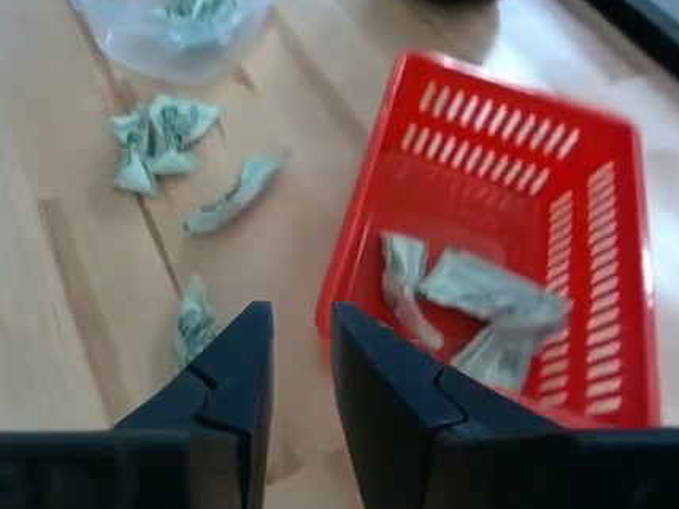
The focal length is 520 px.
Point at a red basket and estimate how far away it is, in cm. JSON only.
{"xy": [500, 175], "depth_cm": 26.8}
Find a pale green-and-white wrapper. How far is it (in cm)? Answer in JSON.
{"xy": [260, 167], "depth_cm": 26.1}
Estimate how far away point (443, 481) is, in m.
0.062
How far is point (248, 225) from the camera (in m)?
0.248
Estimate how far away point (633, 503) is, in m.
0.037
